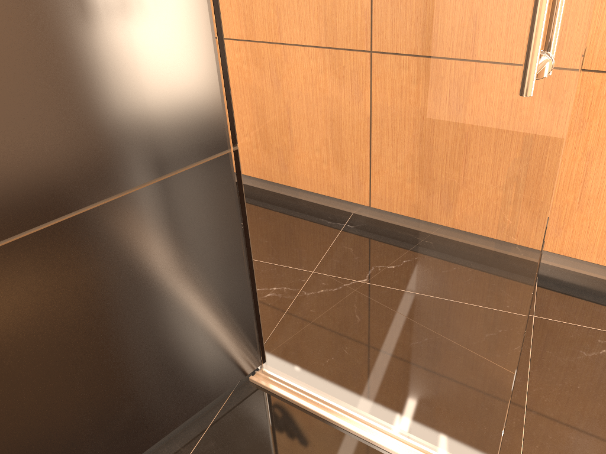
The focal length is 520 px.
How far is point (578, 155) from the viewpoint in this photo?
84.7 inches

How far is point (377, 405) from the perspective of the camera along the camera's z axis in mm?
1693

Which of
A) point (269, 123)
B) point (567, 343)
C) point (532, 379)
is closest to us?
point (269, 123)

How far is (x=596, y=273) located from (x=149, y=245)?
2.01 m

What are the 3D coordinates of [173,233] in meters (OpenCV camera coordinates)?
(-0.37, 0.02, 1.49)

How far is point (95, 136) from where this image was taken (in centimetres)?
123

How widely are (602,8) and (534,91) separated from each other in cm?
122

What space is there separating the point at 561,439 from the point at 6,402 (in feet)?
5.39

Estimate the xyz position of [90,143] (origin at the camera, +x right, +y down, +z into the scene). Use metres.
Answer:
(-0.50, -0.19, 1.22)

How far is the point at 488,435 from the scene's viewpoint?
147 cm

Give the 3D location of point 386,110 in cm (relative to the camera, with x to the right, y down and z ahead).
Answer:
(19, -26, 118)

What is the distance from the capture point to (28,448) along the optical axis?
138cm

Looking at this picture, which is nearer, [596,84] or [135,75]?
[135,75]

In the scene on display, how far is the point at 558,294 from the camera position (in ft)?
7.61

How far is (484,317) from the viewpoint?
1290 millimetres

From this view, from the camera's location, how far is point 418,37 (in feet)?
3.48

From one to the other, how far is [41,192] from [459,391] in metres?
1.19

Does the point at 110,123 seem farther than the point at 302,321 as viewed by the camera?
No

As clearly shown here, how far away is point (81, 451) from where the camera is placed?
1.51m

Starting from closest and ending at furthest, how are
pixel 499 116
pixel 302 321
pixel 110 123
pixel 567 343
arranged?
1. pixel 499 116
2. pixel 110 123
3. pixel 302 321
4. pixel 567 343

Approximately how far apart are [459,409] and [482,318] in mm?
353

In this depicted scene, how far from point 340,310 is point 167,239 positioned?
1.80 feet

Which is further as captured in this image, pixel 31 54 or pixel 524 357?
pixel 524 357
